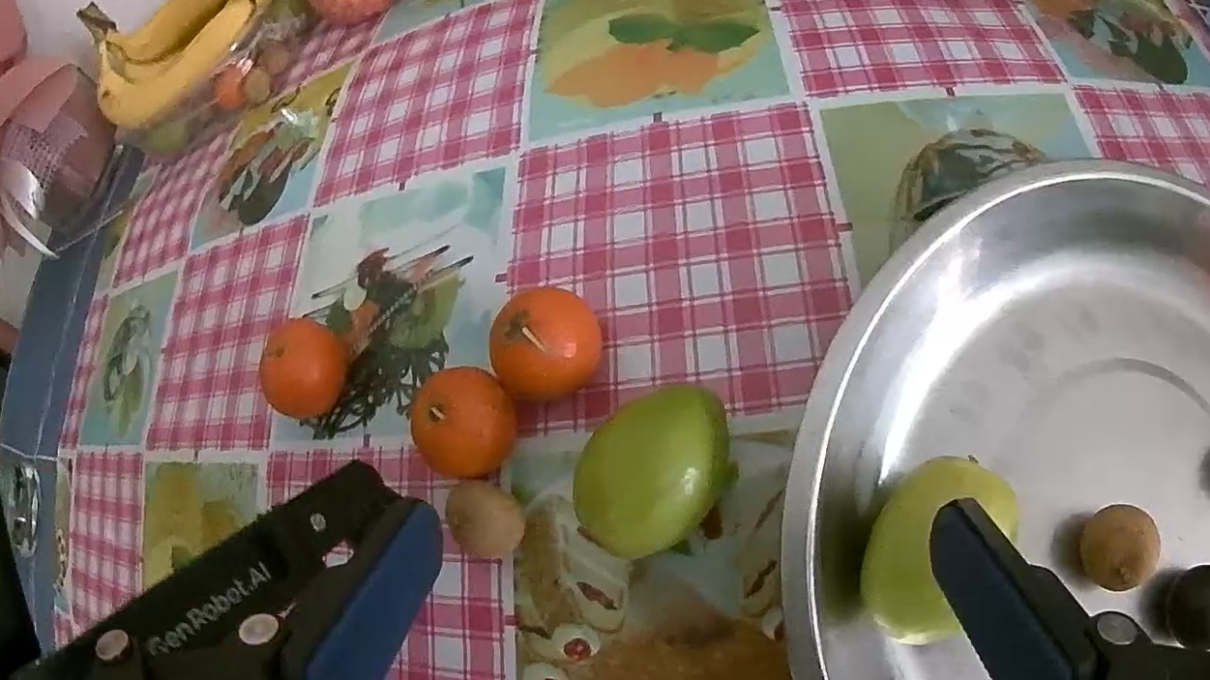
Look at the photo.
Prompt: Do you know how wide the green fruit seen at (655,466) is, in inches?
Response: 2.0

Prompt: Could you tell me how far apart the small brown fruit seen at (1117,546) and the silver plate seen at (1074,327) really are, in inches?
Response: 3.1

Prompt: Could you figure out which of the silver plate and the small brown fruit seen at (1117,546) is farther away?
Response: silver plate

